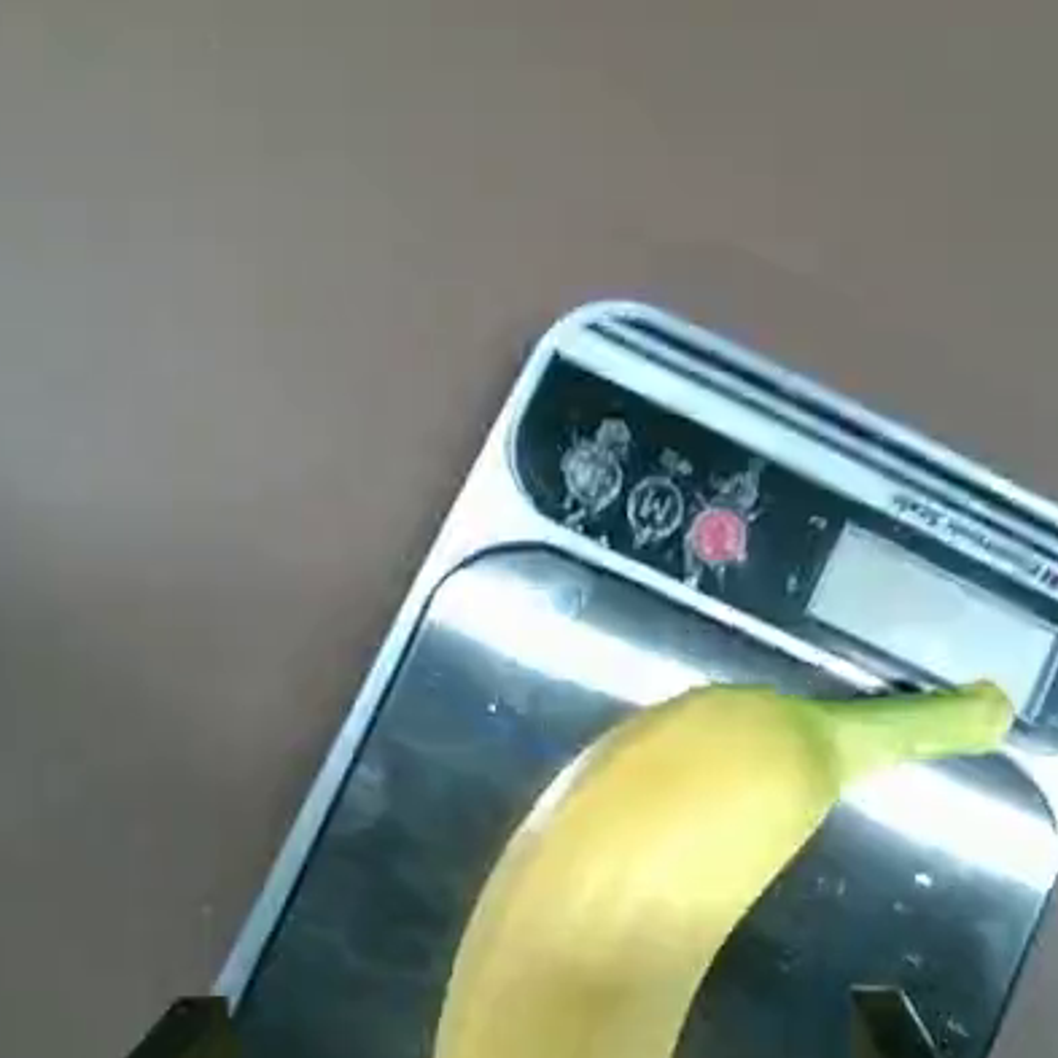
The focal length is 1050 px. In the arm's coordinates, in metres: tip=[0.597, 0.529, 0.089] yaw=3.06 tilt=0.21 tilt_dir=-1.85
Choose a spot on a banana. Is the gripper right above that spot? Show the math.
Banana: pixel (612, 900)
Going straight down, the gripper lands at: (550, 981)
Gap right in the picture ~ 0.010 m
Gap up in the picture ~ 0.012 m
Picture right, in the arm's axes = (cos(yaw), sin(yaw)) = (cos(3.06), sin(3.06)) = (-0.997, 0.082)
Picture up, in the arm's axes = (-sin(yaw), cos(yaw)) = (-0.082, -0.997)
Move = gap right * picture right + gap up * picture up = 0.010 * (-0.997, 0.082) + 0.012 * (-0.082, -0.997) = (-0.011, -0.011) m
Goal = tip + move = (0.597, 0.529) + (-0.011, -0.011) = (0.586, 0.518) m
Length of the move = sqrt((-0.011)**2 + (-0.011)**2) = 0.016 m
Lined up (within 0.02 m)? 0.016 < 0.02, so yes
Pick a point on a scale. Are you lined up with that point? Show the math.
Scale: pixel (677, 515)
Going straight down, the gripper lands at: (550, 981)
Gap right in the picture ~ 0.024 m
Gap up in the picture ~ 0.082 m
Picture right, in the arm's axes = (cos(yaw), sin(yaw)) = (cos(3.06), sin(3.06)) = (-0.997, 0.082)
Picture up, in the arm's axes = (-sin(yaw), cos(yaw)) = (-0.082, -0.997)
Move = gap right * picture right + gap up * picture up = 0.024 * (-0.997, 0.082) + 0.082 * (-0.082, -0.997) = (-0.031, -0.080) m
Goal = tip + move = (0.597, 0.529) + (-0.031, -0.080) = (0.566, 0.449) m
Length of the move = sqrt((-0.031)**2 + (-0.080)**2) = 0.086 m
Lined up (within 0.02 m)? 0.086 >= 0.02, so no
